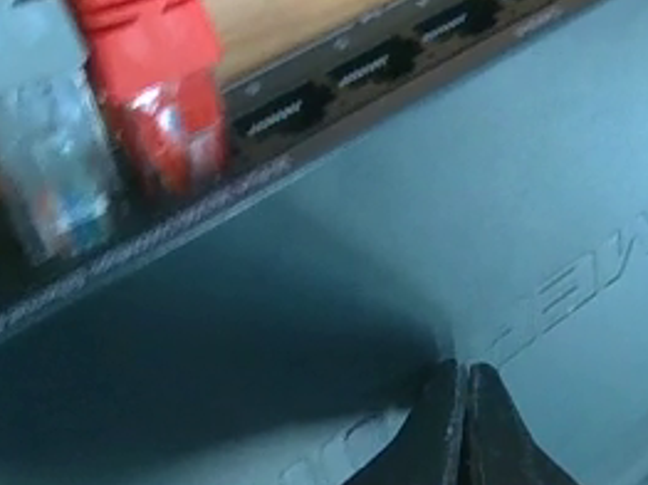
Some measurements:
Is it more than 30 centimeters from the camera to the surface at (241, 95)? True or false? false
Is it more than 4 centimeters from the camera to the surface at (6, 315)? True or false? true
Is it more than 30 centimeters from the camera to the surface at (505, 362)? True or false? false
